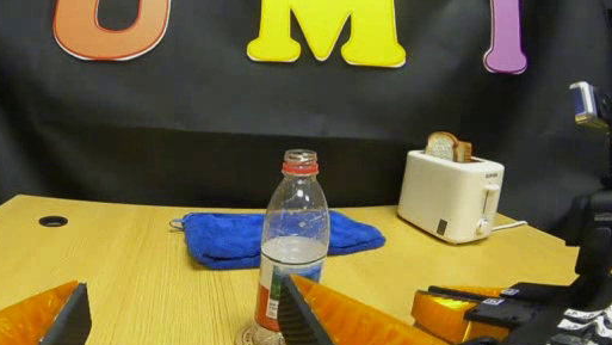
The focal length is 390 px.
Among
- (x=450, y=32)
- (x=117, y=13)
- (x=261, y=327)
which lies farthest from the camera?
(x=450, y=32)

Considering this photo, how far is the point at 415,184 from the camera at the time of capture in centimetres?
77.1

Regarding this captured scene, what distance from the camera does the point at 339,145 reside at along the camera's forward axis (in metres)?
0.786

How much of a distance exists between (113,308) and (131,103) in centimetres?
47.6

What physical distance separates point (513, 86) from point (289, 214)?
790mm

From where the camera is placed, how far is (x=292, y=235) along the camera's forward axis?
30.4 cm

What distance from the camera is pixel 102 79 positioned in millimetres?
653

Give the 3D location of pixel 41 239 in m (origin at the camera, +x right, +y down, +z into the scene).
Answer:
(-0.388, 0.129, 0.468)

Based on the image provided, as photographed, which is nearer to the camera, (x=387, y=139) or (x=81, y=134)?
(x=81, y=134)

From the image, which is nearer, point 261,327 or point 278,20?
point 261,327

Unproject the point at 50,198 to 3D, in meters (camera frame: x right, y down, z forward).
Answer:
(-0.512, 0.075, 0.652)

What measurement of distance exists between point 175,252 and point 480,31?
83.6cm

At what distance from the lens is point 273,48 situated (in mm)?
718

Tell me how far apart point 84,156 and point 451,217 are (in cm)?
72.9

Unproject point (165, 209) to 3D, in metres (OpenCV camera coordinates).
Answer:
(-0.272, 0.087, 0.710)

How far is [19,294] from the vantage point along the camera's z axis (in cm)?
32.2

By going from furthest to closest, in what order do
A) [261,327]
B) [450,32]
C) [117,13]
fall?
[450,32] → [117,13] → [261,327]

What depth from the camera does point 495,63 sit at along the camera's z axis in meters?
0.804

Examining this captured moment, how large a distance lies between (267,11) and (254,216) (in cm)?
45.5

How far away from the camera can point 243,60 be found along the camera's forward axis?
711mm

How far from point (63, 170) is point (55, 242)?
0.278 metres

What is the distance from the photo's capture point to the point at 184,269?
48.7cm

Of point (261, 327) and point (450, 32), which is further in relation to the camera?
point (450, 32)
